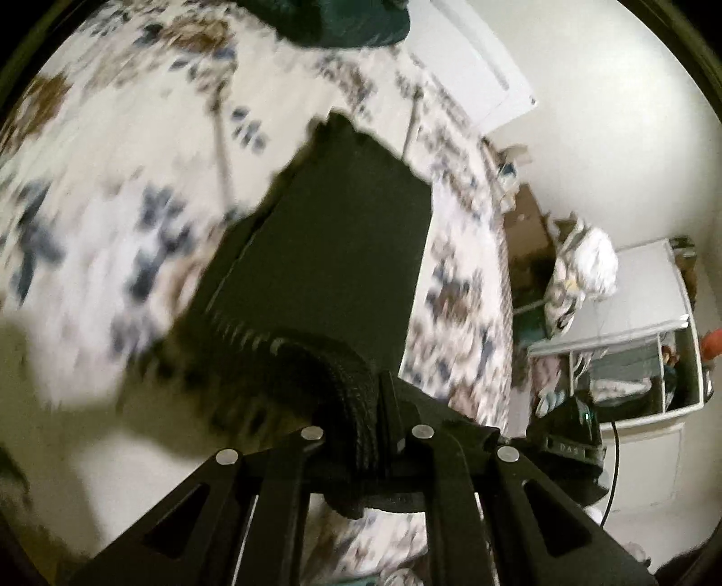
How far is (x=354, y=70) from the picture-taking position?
0.47 meters

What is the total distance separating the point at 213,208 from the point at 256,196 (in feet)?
0.17

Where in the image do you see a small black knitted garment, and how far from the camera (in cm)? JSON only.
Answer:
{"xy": [342, 252], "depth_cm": 29.9}

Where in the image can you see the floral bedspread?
(113, 189)

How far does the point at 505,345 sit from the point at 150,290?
74.2cm

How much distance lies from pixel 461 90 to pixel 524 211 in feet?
2.98

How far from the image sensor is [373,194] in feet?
1.19

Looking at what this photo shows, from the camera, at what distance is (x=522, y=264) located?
1867 millimetres

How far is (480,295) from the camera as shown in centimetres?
59.6

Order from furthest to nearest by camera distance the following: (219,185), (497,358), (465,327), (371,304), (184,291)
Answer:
(497,358) → (465,327) → (371,304) → (219,185) → (184,291)

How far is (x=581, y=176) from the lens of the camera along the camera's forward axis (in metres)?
1.38

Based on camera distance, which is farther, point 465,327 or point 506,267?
point 506,267

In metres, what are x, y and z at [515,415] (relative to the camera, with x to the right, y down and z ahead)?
(1.384, 1.001, 2.080)

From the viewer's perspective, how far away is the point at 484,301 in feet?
1.98

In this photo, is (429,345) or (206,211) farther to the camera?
(429,345)

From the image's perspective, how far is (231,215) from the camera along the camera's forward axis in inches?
9.38

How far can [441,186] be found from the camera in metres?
0.59

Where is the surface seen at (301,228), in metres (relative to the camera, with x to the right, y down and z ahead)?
(-0.061, -0.078, 0.268)

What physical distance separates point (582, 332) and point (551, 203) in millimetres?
1178
